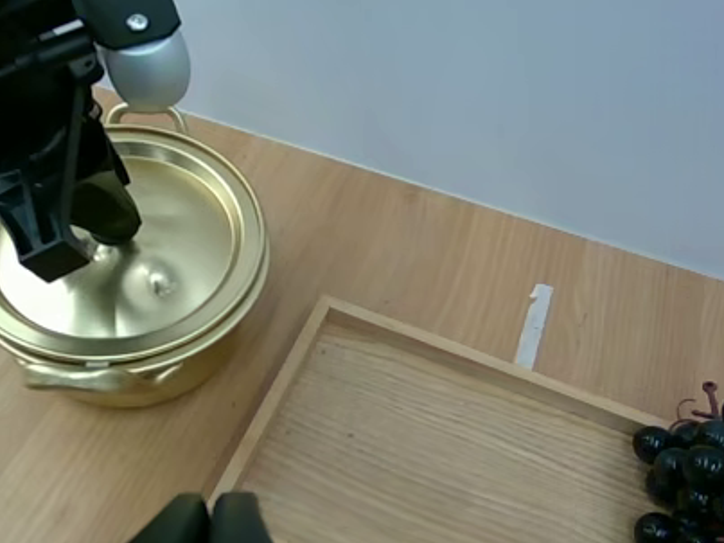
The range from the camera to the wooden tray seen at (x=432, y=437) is 39.5 centimeters.
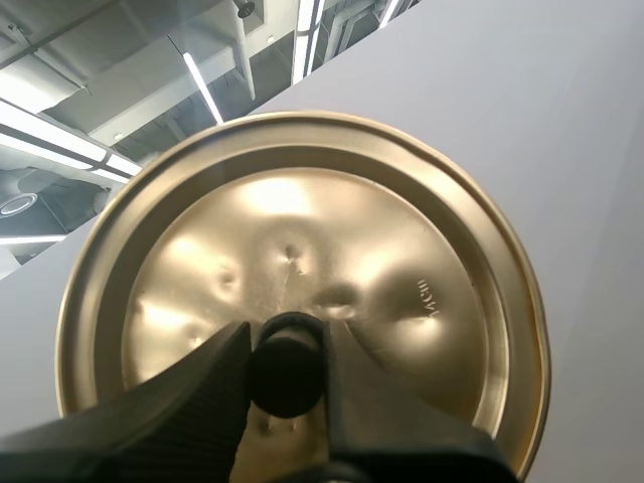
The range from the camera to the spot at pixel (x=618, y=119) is 50.7 centimeters.
